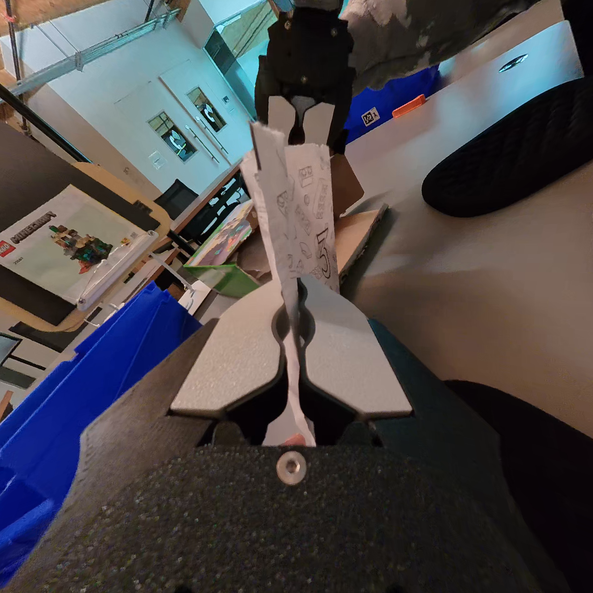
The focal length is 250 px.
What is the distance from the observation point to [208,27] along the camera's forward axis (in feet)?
15.501

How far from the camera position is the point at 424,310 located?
0.219 metres

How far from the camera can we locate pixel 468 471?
5.3 cm

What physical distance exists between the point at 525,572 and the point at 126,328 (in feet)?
1.199

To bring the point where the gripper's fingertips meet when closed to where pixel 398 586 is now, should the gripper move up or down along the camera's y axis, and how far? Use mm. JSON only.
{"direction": "down", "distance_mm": 52}

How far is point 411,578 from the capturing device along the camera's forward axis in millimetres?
37

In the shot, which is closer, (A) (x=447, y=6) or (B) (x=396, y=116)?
(A) (x=447, y=6)

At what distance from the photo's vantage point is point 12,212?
475 millimetres

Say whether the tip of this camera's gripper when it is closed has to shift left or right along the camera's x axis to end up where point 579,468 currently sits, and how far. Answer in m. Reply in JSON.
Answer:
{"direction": "right", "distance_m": 0.121}

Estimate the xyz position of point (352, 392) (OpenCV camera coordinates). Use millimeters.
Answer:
(15, 26, 68)

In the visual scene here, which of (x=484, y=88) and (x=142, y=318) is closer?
(x=142, y=318)

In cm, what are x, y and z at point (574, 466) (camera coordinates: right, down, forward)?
(11.9, 7.3, 10.6)

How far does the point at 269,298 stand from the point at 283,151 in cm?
5.7

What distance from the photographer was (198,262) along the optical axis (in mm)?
459

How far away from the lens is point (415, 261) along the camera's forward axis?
0.261m

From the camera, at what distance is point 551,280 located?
17.4cm

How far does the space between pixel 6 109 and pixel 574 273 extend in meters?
6.798

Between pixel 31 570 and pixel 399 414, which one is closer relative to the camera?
pixel 31 570

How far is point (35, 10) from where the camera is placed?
303.3cm

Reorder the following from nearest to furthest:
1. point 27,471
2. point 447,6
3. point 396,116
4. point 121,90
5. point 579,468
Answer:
point 579,468, point 27,471, point 447,6, point 396,116, point 121,90

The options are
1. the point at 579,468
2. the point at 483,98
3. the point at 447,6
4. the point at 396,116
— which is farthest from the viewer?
the point at 396,116

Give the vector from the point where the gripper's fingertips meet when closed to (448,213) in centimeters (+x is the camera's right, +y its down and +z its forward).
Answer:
(16.8, -8.2, 12.9)

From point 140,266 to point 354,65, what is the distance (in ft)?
8.978

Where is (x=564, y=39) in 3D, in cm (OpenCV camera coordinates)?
(38.2, -36.5, 35.4)

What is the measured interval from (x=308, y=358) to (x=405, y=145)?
20.41 inches

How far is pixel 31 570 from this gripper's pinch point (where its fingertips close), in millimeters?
124

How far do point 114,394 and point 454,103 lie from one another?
669 millimetres
